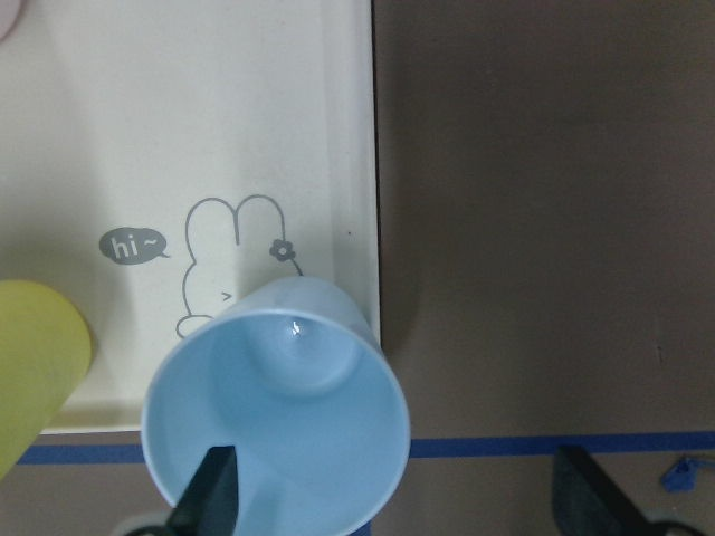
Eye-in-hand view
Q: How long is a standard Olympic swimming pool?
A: An Olympic swimming pool is 50 metres long.
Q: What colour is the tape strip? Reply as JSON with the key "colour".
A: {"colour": "blue"}
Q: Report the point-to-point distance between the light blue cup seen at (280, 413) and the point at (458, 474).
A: 0.096 meters
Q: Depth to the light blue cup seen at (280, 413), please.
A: 0.215 meters
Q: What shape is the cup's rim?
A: Round, like a circle
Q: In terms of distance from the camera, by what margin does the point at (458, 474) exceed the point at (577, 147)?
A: 0.034 meters
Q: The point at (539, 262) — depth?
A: 0.227 meters
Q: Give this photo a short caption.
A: Cups by a tray with a cartoon bunny
